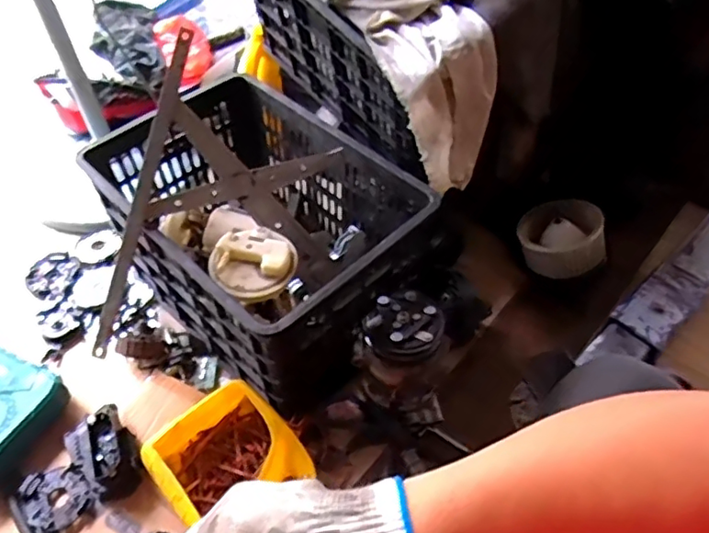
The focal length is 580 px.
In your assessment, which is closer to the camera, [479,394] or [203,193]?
[203,193]

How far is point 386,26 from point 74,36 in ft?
2.882

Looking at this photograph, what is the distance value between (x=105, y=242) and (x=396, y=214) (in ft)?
2.030

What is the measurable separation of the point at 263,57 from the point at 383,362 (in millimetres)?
768

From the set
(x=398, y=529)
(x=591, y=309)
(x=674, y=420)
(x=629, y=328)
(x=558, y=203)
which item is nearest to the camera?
(x=398, y=529)

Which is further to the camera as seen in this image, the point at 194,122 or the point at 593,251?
the point at 593,251

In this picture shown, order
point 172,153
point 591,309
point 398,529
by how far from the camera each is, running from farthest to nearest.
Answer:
point 591,309
point 172,153
point 398,529

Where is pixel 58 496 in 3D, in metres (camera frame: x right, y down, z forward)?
(-0.429, 0.333, 0.846)

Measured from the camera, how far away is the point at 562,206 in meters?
1.051

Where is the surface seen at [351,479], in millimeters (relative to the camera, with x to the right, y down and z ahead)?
(-5, 322, 885)

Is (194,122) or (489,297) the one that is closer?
(194,122)

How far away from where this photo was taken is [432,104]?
84.2 cm

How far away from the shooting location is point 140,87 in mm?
1229

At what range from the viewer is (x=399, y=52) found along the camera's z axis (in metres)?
0.834

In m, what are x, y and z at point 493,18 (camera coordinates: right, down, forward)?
(0.196, -0.349, 0.823)

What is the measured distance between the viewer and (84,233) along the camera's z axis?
47.68 inches

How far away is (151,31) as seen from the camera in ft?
4.609

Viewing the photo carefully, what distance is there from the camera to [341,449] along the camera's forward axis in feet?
2.994

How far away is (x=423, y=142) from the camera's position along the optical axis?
87.9 cm

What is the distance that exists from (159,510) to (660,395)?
726 millimetres

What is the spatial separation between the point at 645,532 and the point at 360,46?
2.387ft

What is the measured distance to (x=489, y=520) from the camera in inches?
12.01

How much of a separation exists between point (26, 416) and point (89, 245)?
402mm
